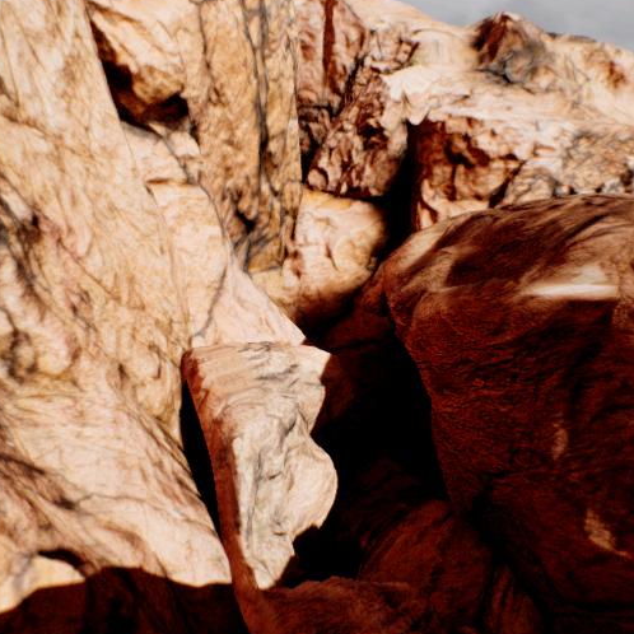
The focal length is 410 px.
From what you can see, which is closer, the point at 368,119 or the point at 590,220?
the point at 590,220

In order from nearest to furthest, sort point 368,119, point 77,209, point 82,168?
point 77,209, point 82,168, point 368,119

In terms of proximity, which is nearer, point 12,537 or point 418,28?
point 12,537

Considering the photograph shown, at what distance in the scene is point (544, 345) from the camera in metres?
10.6

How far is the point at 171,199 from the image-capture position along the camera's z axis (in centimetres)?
1833

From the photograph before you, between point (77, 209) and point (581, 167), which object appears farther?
point (581, 167)

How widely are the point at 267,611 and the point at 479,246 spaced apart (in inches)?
544

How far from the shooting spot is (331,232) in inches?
1278

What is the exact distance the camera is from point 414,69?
35.1 metres

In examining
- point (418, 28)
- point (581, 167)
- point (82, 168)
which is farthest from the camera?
point (418, 28)

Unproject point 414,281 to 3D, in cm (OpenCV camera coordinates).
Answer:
(375, -132, 1646)

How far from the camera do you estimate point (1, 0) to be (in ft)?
32.5

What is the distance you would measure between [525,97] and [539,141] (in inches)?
378

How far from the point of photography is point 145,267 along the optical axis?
1446cm

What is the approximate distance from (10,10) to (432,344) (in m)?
14.7

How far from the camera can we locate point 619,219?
39.8 ft

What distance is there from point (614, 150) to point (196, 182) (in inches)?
989

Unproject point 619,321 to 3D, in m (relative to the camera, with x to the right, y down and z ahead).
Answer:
(6.57, 0.14, 9.44)

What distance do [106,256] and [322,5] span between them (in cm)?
3931

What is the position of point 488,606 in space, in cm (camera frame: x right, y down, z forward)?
(561, 958, 1317)

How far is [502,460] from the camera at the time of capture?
37.6ft

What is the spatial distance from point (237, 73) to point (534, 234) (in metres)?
16.9

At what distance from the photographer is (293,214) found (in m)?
31.8
